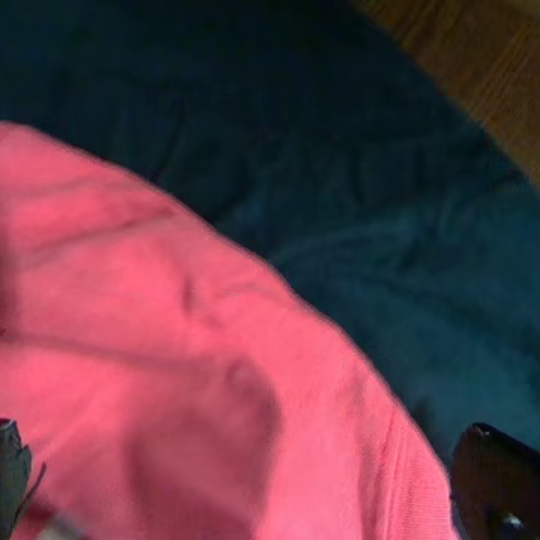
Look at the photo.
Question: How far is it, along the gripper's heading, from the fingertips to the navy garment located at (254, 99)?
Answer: Depth-wise, along the approach, the navy garment located at (254, 99) lies in front of the fingers by 141 millimeters.

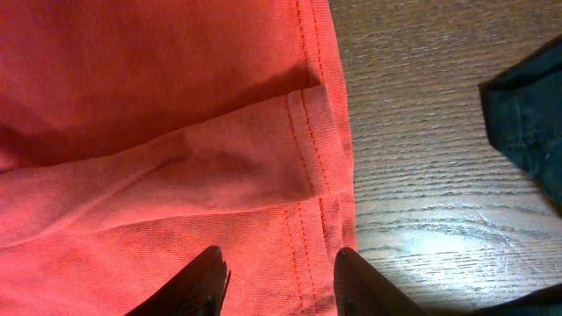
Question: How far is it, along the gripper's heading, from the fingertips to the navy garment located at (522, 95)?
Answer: Depth-wise, along the approach, the navy garment located at (522, 95) lies in front of the fingers by 37 millimeters.

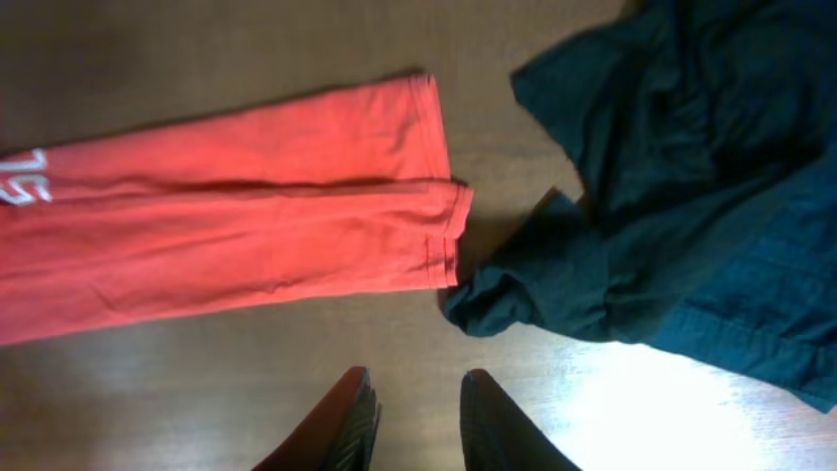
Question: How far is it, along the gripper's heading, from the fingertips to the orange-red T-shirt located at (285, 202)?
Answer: Depth-wise, along the approach, the orange-red T-shirt located at (285, 202) lies in front of the fingers by 263 millimeters.

